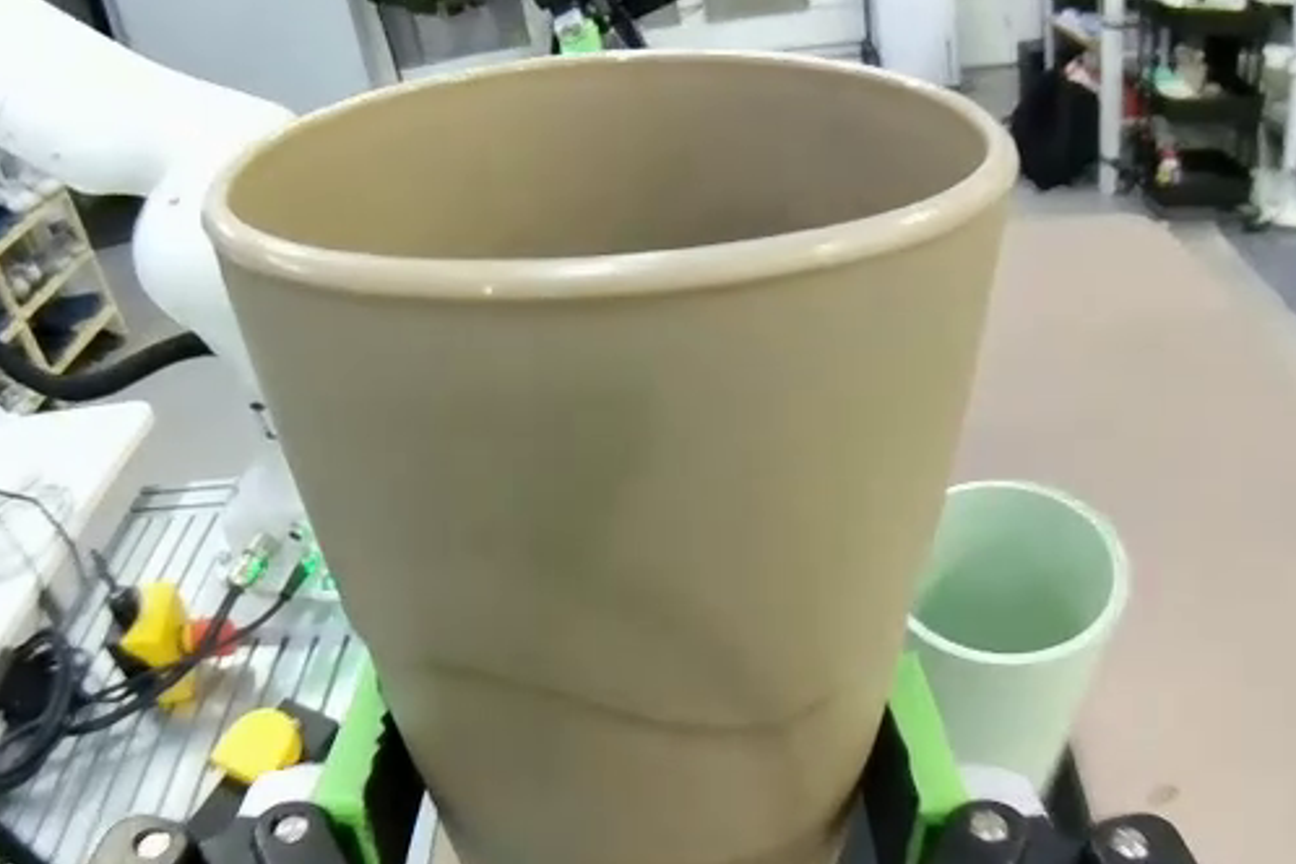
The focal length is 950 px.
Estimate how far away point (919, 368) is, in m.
0.073
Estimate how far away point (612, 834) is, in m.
0.103
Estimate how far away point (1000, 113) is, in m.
3.477
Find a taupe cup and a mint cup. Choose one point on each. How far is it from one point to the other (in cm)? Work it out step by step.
Taupe cup: pixel (612, 331), depth ~ 6.3 cm
Mint cup: pixel (1024, 584), depth ~ 34.5 cm
Gap in the image plane ~ 17.2 cm
Depth gap = 34.5 - 6.3 = 28.2 cm
Total distance = sqrt(gap in the image plane**2 + depth gap**2) = sqrt(17.2**2 + 28.2**2) = 33.0 cm
